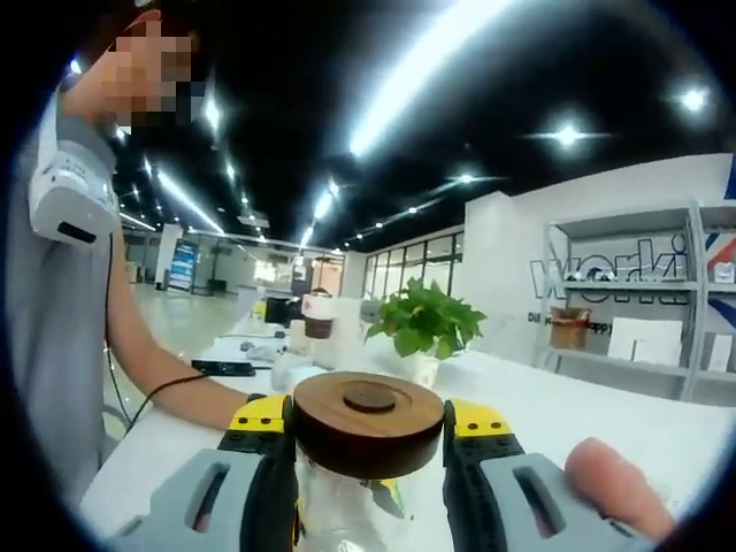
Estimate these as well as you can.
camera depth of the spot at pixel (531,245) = 254.9cm
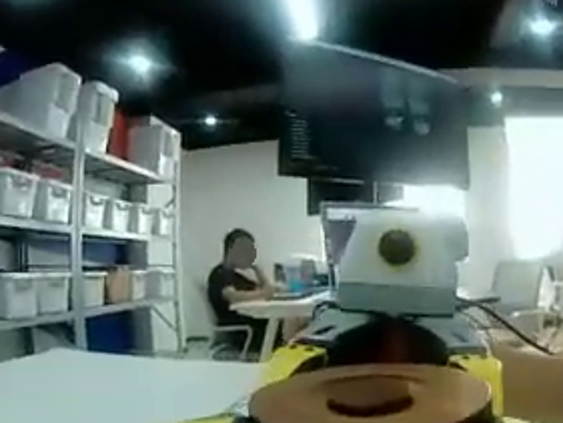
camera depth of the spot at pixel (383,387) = 12.2cm
